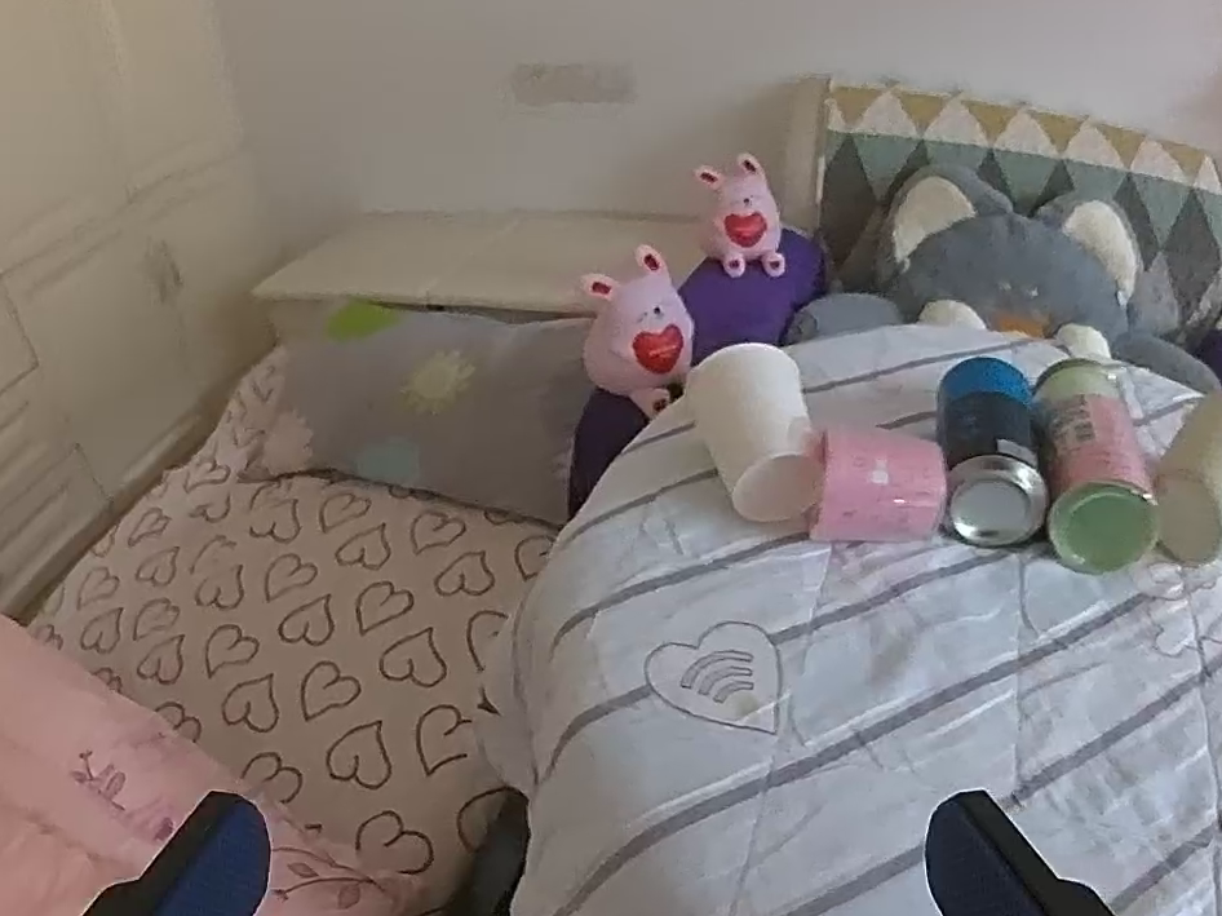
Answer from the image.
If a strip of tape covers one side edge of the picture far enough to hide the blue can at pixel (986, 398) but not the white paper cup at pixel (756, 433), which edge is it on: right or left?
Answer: Right
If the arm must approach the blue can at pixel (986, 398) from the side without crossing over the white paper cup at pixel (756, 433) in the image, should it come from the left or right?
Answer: Right
